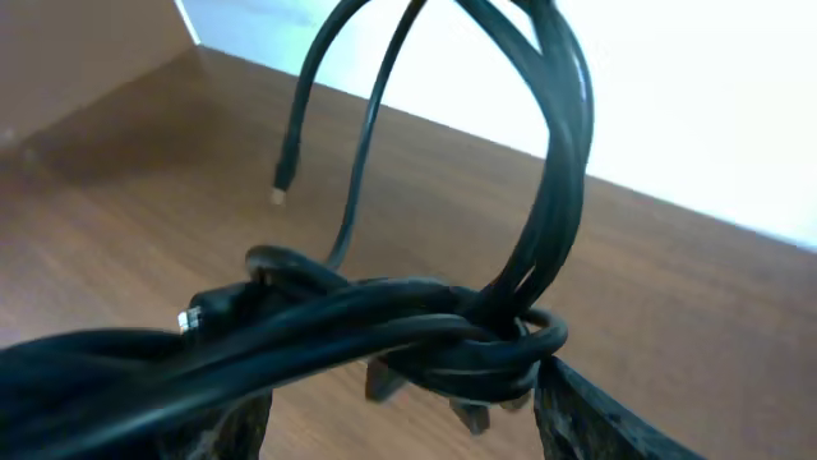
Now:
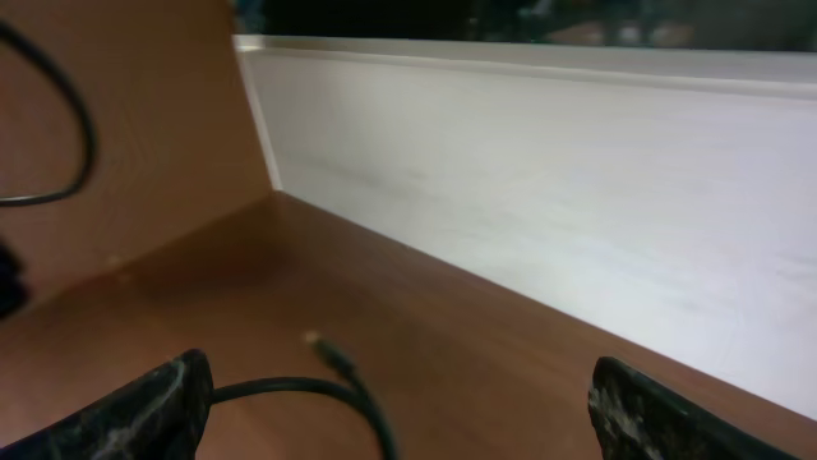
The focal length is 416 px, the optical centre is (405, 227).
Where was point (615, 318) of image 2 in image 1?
hidden
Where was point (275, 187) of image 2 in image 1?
[194, 40]
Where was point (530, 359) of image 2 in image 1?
[483, 193]
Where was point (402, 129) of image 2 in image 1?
out of view
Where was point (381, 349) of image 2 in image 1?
[330, 198]
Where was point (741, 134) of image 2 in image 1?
out of view
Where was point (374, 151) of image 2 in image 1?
out of view
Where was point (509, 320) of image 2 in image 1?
[462, 157]
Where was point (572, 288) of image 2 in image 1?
[525, 117]
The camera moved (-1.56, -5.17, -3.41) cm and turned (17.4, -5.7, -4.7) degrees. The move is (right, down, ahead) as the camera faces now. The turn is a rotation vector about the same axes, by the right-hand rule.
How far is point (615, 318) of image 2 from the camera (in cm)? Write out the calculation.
Same point in image 1: hidden, so can't triangulate
Estimated depth ≈ 60.9 cm
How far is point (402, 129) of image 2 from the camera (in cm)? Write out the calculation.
Same point in image 1: out of view, so can't triangulate
Estimated depth ≈ 72.7 cm
